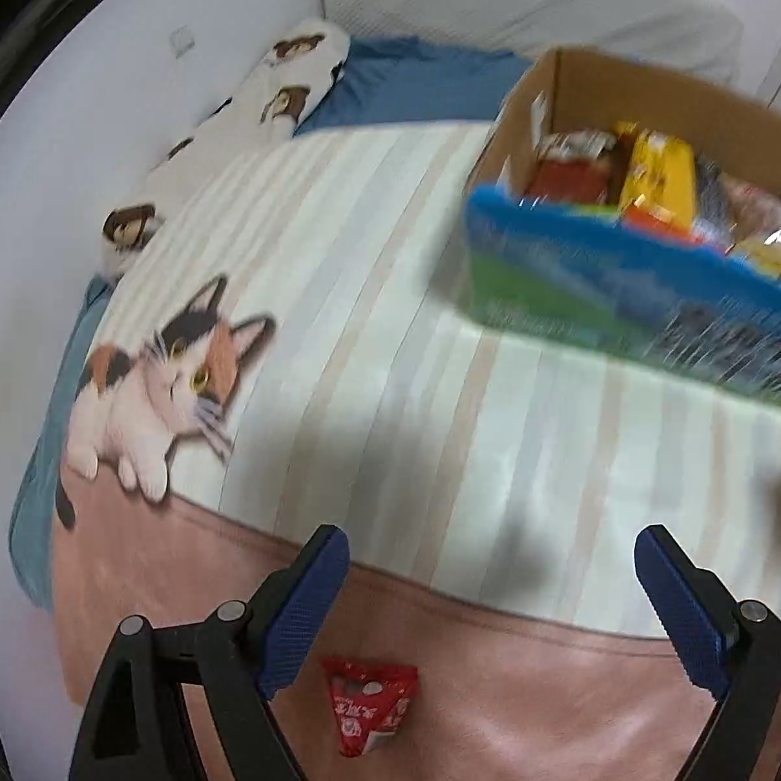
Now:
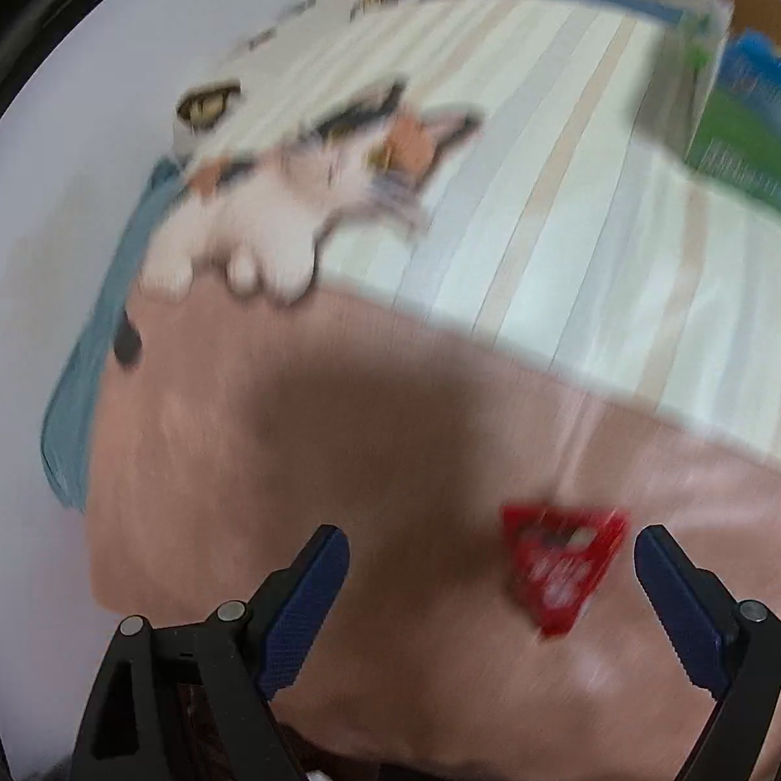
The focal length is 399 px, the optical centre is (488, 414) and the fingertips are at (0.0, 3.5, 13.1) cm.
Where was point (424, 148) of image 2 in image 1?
[230, 368]
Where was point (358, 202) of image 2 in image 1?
[188, 427]
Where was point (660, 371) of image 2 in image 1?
[432, 549]
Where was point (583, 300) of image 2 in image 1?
[359, 495]
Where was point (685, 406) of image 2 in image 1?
[455, 583]
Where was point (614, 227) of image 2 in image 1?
[385, 416]
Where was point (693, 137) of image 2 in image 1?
[472, 298]
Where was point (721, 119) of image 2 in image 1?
[489, 276]
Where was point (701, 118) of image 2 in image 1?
[471, 278]
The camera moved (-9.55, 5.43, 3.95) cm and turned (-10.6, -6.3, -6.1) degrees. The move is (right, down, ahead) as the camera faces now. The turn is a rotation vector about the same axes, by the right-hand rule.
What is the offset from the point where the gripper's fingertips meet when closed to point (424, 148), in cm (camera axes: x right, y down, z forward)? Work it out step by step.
Same point in image 1: (230, 368)
Lens distortion: too large to triangulate
Depth by eye ≈ 17.1 cm
Right of the camera ≈ -3.3 cm
Down from the camera ≈ -13.8 cm
From the fingertips = (right, down, depth) - fingertips = (-3.3, -13.8, 17.1) - (0.0, 3.5, 13.1) = (-3.3, -17.3, 4.0) cm
Between the fingers? no
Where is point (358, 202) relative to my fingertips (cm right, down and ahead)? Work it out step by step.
Same point in image 1: (188, 427)
Lens distortion: too large to triangulate
Depth by eye ≈ 17.1 cm
Right of the camera ≈ -6.5 cm
Down from the camera ≈ -10.6 cm
From the fingertips = (right, down, depth) - fingertips = (-6.5, -10.6, 17.1) - (0.0, 3.5, 13.1) = (-6.5, -14.1, 4.0) cm
Between the fingers? no
